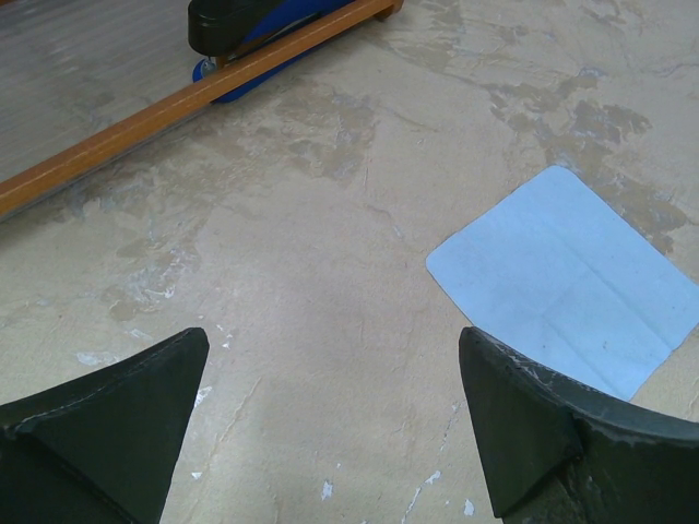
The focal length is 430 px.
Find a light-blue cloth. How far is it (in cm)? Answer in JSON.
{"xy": [549, 272], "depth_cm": 26.6}
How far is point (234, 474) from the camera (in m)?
0.208
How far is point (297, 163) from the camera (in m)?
0.283
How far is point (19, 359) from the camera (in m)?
0.220
